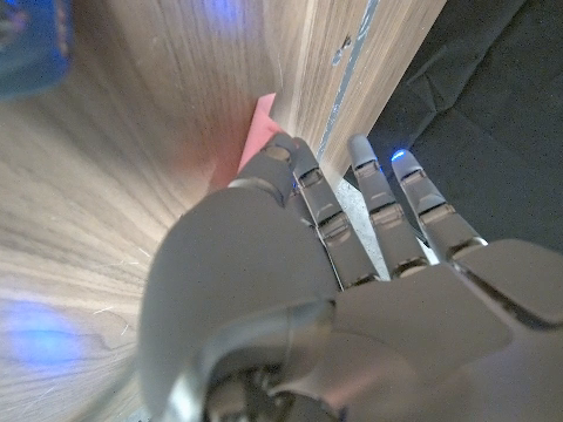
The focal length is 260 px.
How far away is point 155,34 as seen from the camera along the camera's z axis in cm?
8.8

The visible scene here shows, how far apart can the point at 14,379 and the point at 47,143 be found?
0.145 metres

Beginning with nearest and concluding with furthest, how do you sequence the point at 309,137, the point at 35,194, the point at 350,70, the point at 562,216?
the point at 35,194
the point at 350,70
the point at 309,137
the point at 562,216

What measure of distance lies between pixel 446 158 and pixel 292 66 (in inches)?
20.19

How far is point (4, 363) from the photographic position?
14.0cm

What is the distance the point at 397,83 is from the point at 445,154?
0.596 feet

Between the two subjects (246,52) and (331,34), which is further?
(331,34)

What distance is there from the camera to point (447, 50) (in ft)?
1.317

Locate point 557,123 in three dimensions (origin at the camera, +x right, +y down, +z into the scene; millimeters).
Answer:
(413, -120, 352)

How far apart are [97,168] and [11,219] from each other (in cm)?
2.8

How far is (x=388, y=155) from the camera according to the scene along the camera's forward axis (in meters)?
0.650

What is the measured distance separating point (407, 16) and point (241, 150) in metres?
0.237

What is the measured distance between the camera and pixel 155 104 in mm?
105

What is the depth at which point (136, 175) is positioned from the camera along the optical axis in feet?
0.402

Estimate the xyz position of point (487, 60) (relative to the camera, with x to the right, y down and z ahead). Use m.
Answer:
(0.312, -0.210, 0.370)

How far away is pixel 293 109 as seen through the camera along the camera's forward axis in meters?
0.202

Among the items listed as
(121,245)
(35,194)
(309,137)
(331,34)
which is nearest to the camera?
(35,194)

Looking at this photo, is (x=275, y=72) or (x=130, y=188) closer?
(x=130, y=188)

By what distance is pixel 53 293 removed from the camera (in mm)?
133

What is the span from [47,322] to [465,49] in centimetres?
54.6

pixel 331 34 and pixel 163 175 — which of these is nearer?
pixel 163 175

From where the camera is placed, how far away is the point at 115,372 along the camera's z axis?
0.957 ft

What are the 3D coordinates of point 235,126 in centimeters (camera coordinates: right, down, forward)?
(-2.6, -4.5, 15.5)
